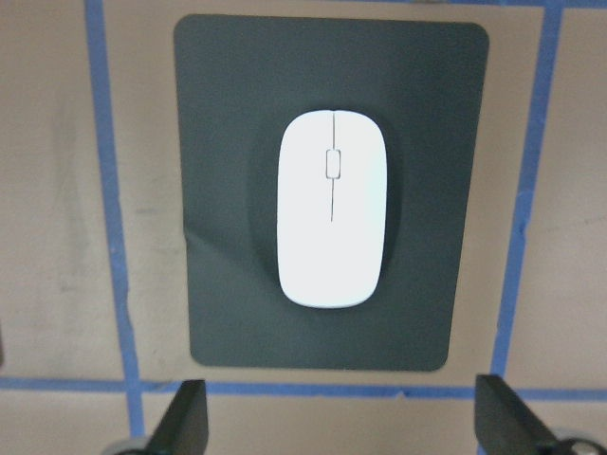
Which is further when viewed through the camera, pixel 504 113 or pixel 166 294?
pixel 166 294

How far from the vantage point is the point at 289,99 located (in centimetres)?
24.0

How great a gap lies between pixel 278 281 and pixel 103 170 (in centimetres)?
11.9

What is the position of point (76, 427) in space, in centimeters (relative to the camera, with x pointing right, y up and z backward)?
(-15.6, -13.7, -29.9)

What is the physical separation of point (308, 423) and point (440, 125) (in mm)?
209

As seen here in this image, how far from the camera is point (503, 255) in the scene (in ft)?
0.869

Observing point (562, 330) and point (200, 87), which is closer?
point (200, 87)

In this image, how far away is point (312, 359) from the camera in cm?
28.4

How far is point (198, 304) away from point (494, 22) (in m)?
0.230

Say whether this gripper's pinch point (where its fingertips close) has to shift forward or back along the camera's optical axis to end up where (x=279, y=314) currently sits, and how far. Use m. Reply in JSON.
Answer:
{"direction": "forward", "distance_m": 0.115}

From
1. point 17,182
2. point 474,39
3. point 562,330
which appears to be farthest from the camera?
point 562,330

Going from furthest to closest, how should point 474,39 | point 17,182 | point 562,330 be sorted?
point 562,330, point 17,182, point 474,39

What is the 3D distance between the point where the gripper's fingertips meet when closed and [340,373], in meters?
0.132

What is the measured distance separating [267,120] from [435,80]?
0.093 metres

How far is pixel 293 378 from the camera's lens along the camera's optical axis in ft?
0.945

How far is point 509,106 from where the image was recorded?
0.241 metres

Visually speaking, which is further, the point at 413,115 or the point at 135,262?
the point at 135,262

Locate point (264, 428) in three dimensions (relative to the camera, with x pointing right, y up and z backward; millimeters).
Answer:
(-28, -137, -299)

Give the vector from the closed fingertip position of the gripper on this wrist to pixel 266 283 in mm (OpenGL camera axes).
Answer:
(-35, 23, -110)

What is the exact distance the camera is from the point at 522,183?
0.830 feet

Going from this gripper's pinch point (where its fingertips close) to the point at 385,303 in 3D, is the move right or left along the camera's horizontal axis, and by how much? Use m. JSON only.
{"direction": "right", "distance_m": 0.038}

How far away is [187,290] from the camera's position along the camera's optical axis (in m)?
0.271

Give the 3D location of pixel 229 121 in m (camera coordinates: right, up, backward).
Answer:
(-0.042, 0.058, -0.244)

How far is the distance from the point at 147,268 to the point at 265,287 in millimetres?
72

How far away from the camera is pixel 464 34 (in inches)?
9.10

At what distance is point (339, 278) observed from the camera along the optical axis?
25.0 centimetres

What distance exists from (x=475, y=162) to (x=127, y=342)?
0.783ft
